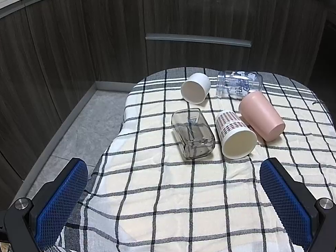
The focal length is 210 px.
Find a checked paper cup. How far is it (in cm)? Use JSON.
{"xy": [236, 135], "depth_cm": 37.4}
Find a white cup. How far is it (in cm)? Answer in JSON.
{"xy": [195, 88], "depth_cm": 52.6}
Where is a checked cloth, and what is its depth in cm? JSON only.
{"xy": [193, 210], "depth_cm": 31.7}
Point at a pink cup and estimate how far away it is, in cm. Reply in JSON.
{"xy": [261, 116], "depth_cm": 43.4}
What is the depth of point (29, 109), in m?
0.782
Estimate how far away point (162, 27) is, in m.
1.101
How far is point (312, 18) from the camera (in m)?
0.893
